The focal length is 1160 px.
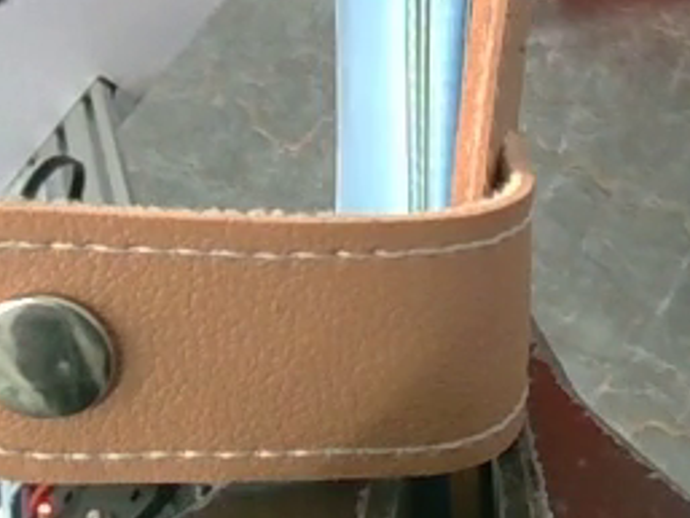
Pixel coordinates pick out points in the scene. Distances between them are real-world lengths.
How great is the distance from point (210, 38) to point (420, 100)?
0.614 metres

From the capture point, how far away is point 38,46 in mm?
789

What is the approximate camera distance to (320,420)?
84mm

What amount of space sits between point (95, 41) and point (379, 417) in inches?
29.48

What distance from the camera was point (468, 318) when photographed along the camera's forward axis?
3.29 inches

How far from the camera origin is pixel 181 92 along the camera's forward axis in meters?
0.693

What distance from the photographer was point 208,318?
8.1cm

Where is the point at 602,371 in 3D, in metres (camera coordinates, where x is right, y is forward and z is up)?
(0.077, 0.339, -0.033)

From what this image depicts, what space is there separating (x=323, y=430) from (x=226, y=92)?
573 mm

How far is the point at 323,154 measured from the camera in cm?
53.0

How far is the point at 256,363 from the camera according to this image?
0.082 metres

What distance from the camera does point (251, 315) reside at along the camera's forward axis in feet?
0.268

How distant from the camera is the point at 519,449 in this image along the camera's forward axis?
95mm

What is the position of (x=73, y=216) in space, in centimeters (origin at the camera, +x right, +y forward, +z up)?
(-1.8, 8.0, 0.3)

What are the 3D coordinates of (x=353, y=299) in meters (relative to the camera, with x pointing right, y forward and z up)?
(0.001, 0.082, -0.003)
